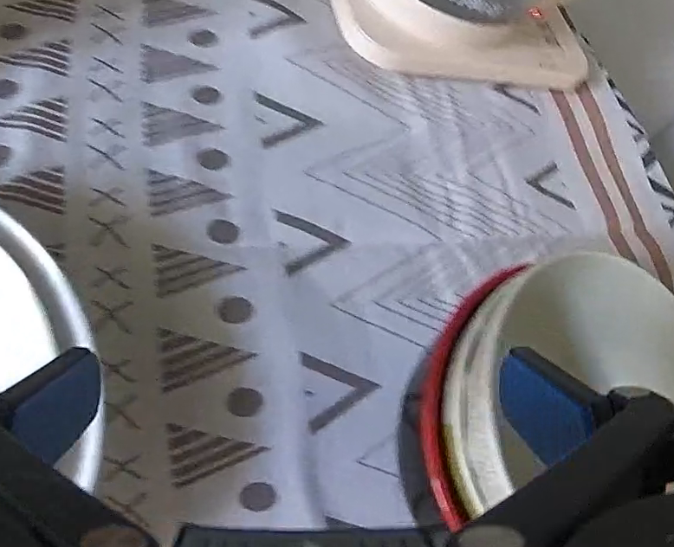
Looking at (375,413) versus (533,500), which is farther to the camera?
(375,413)

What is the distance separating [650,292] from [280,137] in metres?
0.232

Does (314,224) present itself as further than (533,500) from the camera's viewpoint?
Yes

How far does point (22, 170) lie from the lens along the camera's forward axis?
0.315 meters

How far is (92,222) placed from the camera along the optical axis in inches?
12.56

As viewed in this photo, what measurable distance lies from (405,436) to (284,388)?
71 millimetres

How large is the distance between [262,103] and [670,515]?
36.4 centimetres

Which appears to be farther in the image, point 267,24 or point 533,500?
point 267,24

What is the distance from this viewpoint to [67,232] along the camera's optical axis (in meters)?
0.311

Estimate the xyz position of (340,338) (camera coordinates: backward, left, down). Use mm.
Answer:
(-346, -2, 35)

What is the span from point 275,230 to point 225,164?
0.162ft

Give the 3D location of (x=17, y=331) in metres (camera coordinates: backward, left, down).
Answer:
(-0.255, 0.137, 0.028)

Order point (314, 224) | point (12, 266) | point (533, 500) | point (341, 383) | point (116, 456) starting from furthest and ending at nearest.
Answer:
point (314, 224) > point (341, 383) > point (116, 456) > point (12, 266) > point (533, 500)

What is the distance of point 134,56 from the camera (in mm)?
372

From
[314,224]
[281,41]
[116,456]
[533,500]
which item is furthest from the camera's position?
[281,41]

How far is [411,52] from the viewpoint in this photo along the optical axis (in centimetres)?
42.9

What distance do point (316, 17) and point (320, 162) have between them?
0.405 feet

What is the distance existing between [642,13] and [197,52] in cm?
65.0

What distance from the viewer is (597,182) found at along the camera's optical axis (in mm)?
484

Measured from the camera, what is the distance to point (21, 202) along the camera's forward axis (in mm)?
308

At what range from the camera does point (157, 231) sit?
331mm

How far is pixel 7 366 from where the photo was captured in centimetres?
25.8

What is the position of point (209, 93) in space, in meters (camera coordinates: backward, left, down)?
(-0.381, 0.078, -0.110)
